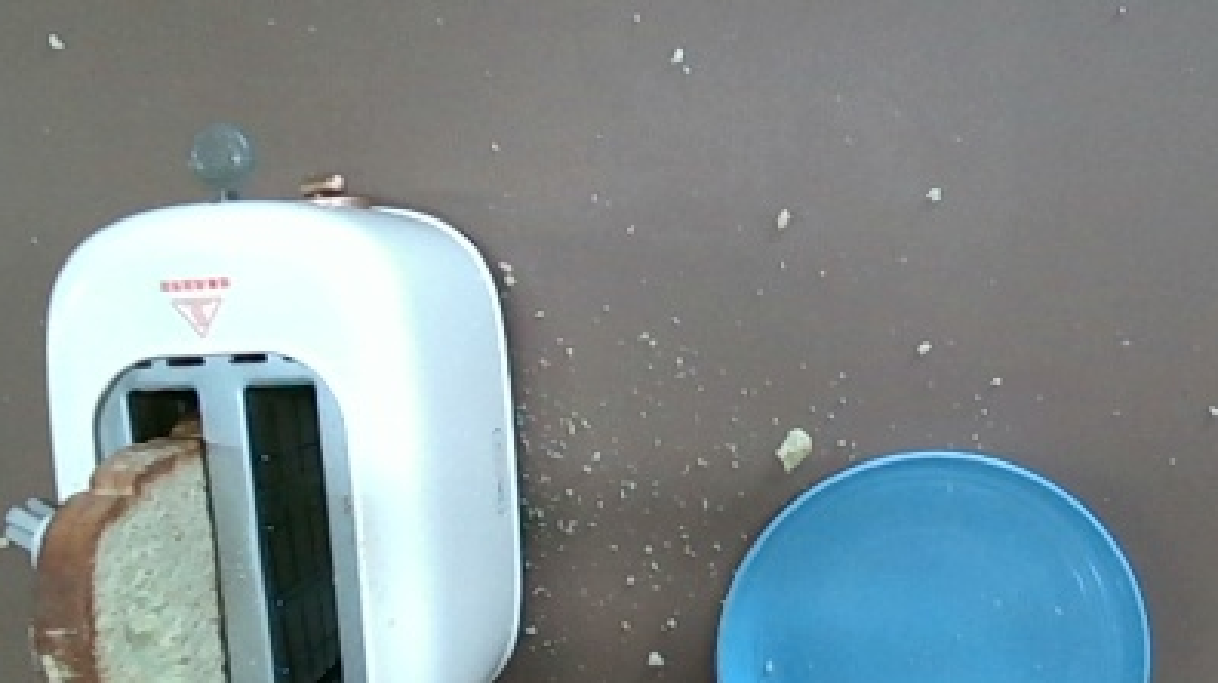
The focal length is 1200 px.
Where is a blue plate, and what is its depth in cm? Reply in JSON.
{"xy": [936, 629], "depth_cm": 56.2}
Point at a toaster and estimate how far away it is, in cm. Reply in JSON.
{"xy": [327, 327], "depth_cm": 39.6}
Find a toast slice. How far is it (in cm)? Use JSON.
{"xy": [127, 644], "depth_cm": 35.9}
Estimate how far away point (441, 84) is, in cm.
54.1
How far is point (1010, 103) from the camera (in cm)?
53.0
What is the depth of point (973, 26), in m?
0.526
